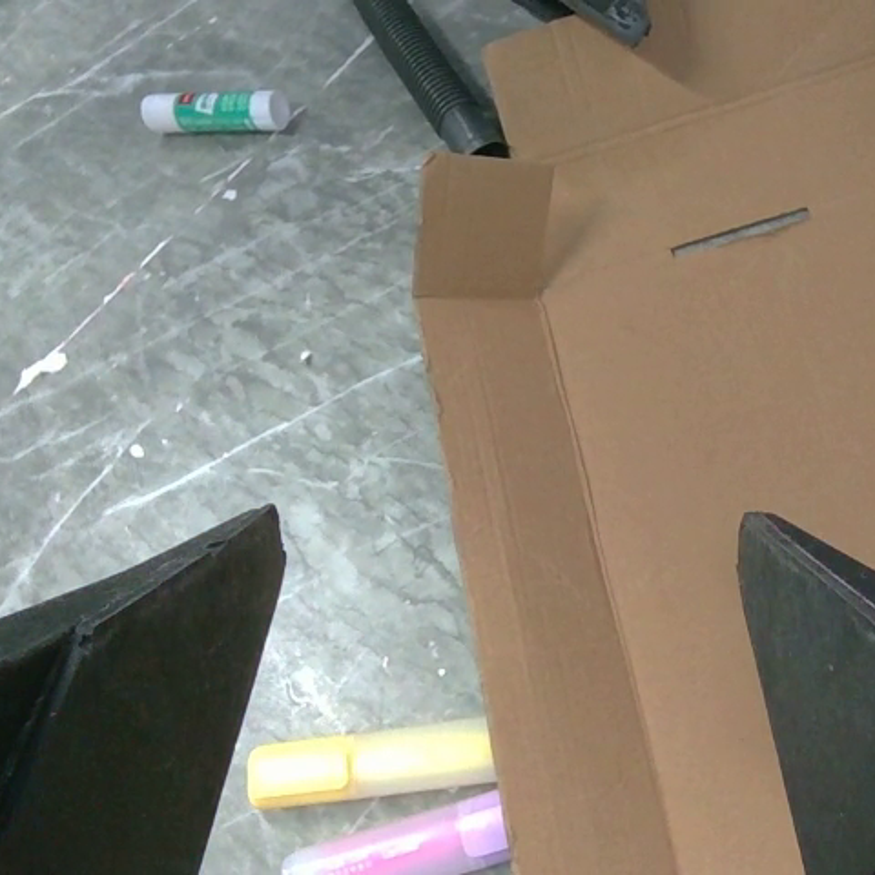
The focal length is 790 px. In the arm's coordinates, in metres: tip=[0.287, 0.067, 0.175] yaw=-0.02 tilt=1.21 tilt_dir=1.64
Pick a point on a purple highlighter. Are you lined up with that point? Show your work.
Purple highlighter: at (452, 839)
Spot straight below the gripper: (624, 623)
Offset right in the image ≈ -0.061 m
Offset up in the image ≈ -0.076 m
Image right, in the arm's axes = (cos(yaw), sin(yaw)) = (cos(-0.02), sin(-0.02)) = (1.000, -0.020)
Image up, in the arm's axes = (-sin(yaw), cos(yaw)) = (0.020, 1.000)
Move = offset right × image right + offset up × image up = -0.061 × (1.000, -0.020) + (-0.076) × (0.020, 1.000) = (-0.063, -0.075) m
Target = tip + move = (0.287, 0.067) + (-0.063, -0.075) = (0.224, -0.008) m
Distance to move = √((-0.063)² + (-0.075)²) = 0.098 m
Lined up (within 0.02 m)? 0.098 ≥ 0.02, so no
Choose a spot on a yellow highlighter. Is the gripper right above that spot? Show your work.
Yellow highlighter: at (425, 757)
Spot straight below the gripper: (624, 623)
Offset right in the image ≈ -0.074 m
Offset up in the image ≈ -0.048 m
Image right, in the arm's axes = (cos(yaw), sin(yaw)) = (cos(-0.02), sin(-0.02)) = (1.000, -0.020)
Image up, in the arm's axes = (-sin(yaw), cos(yaw)) = (0.020, 1.000)
Move = offset right × image right + offset up × image up = -0.074 × (1.000, -0.020) + (-0.048) × (0.020, 1.000) = (-0.075, -0.047) m
Target = tip + move = (0.287, 0.067) + (-0.075, -0.047) = (0.212, 0.020) m
Distance to move = √((-0.075)² + (-0.047)²) = 0.089 m
Lined up (within 0.02 m)? 0.089 ≥ 0.02, so no
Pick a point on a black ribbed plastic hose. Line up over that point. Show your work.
Black ribbed plastic hose: at (463, 123)
Spot straight below the gripper: (624, 623)
Offset right in the image ≈ -0.065 m
Offset up in the image ≈ 0.226 m
Image right, in the arm's axes = (cos(yaw), sin(yaw)) = (cos(-0.02), sin(-0.02)) = (1.000, -0.020)
Image up, in the arm's axes = (-sin(yaw), cos(yaw)) = (0.020, 1.000)
Move = offset right × image right + offset up × image up = -0.065 × (1.000, -0.020) + 0.226 × (0.020, 1.000) = (-0.060, 0.227) m
Target = tip + move = (0.287, 0.067) + (-0.060, 0.227) = (0.227, 0.294) m
Distance to move = √((-0.060)² + 0.227²) = 0.235 m
Lined up before the move (within 0.02 m)? 0.235 ≥ 0.02, so no
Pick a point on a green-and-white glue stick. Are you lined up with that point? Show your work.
Green-and-white glue stick: at (199, 110)
Spot straight below the gripper: (624, 623)
Offset right in the image ≈ -0.213 m
Offset up in the image ≈ 0.266 m
Image right, in the arm's axes = (cos(yaw), sin(yaw)) = (cos(-0.02), sin(-0.02)) = (1.000, -0.020)
Image up, in the arm's axes = (-sin(yaw), cos(yaw)) = (0.020, 1.000)
Move = offset right × image right + offset up × image up = -0.213 × (1.000, -0.020) + 0.266 × (0.020, 1.000) = (-0.208, 0.270) m
Target = tip + move = (0.287, 0.067) + (-0.208, 0.270) = (0.079, 0.337) m
Distance to move = √((-0.208)² + 0.270²) = 0.341 m
Lined up (within 0.02 m)? 0.341 ≥ 0.02, so no
